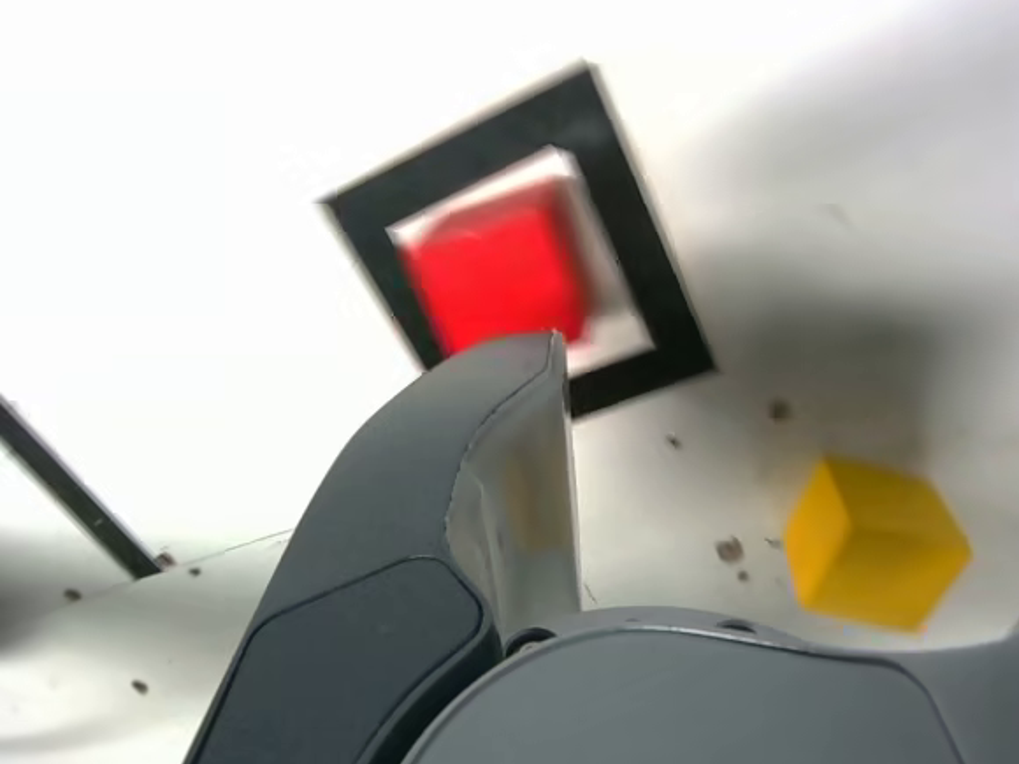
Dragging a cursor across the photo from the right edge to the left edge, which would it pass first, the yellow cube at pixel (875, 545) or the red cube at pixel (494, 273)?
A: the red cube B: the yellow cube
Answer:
B: the yellow cube
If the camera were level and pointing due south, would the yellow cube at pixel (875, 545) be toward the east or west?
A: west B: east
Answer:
A: west
